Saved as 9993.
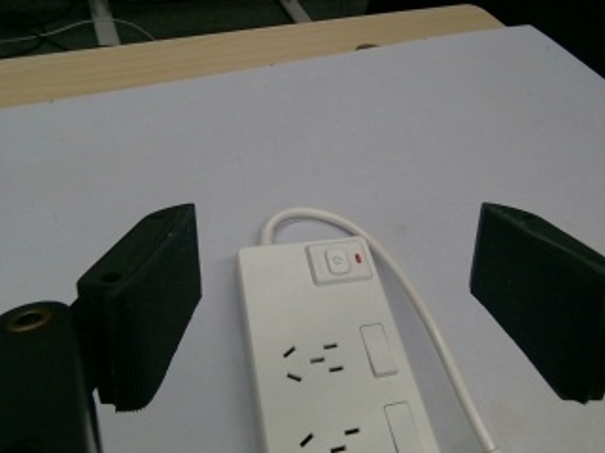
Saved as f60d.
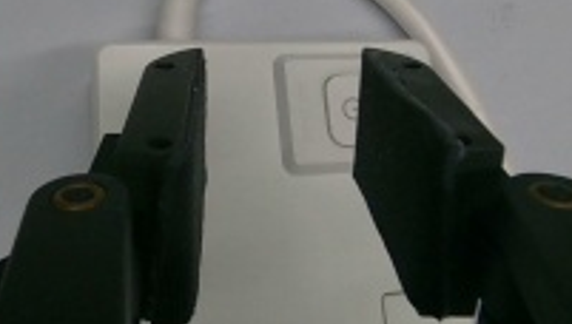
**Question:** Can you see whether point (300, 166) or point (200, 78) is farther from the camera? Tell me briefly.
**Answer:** Point (300, 166), it's more distant.

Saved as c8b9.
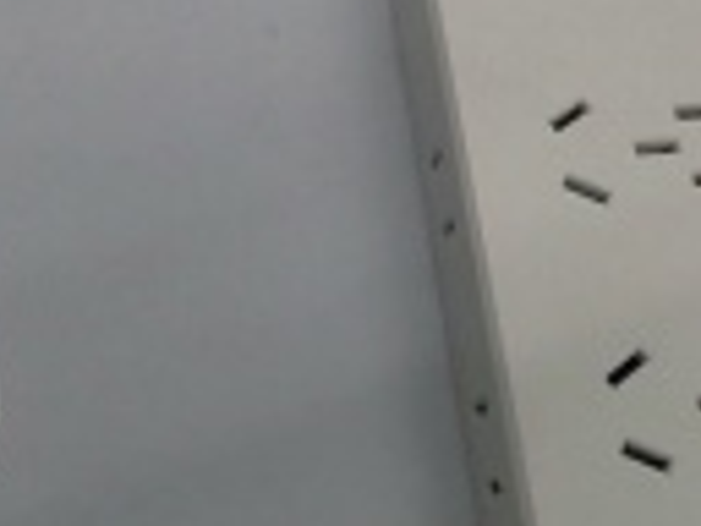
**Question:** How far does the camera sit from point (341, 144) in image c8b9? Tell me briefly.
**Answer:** Roughly 0.218 m.

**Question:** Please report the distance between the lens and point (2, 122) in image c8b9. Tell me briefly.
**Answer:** Somewhere near 0.212 m.

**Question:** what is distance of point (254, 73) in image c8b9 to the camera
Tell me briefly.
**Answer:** I'd say 0.221 m.

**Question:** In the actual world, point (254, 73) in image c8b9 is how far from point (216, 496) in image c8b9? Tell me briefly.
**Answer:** I'd say 0.077 m.

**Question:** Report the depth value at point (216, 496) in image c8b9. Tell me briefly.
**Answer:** Point (216, 496) in image c8b9 sits about 0.195 m away.

